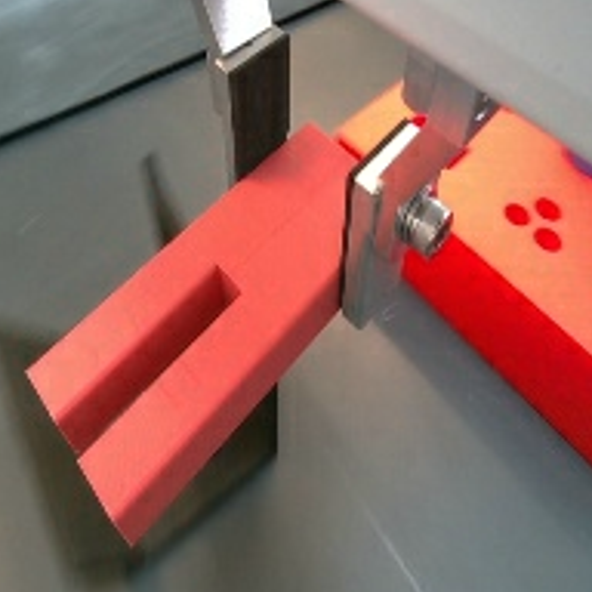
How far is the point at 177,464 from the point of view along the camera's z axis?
116 millimetres

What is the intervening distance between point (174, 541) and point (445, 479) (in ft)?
0.470

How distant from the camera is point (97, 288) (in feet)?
1.021

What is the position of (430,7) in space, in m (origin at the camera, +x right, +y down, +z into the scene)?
(0.020, -0.032, 0.074)

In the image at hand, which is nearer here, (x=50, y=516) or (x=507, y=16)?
(x=507, y=16)

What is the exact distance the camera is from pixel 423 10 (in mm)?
75

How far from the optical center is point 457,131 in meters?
0.107

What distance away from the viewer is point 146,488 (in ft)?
0.361

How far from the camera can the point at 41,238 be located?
331 millimetres

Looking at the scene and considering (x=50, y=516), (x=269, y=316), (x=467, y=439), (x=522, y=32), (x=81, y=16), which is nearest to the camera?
(x=522, y=32)

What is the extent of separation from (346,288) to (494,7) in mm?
78

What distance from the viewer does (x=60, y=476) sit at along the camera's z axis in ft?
0.710

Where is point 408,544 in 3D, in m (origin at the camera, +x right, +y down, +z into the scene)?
(0.056, 0.093, 0.237)

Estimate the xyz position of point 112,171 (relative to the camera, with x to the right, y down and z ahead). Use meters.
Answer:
(-0.140, -0.071, 0.368)

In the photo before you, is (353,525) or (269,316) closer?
(269,316)

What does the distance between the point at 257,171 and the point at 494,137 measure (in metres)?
0.222

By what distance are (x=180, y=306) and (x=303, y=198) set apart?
0.046m

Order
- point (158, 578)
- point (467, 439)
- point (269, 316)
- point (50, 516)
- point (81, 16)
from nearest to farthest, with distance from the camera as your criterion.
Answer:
point (269, 316), point (50, 516), point (158, 578), point (467, 439), point (81, 16)

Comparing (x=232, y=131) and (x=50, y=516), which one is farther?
(x=50, y=516)

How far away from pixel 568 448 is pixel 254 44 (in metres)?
0.237

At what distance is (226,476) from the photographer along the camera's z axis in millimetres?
244

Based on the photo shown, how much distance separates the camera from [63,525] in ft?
0.656

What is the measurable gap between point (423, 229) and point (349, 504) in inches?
6.20
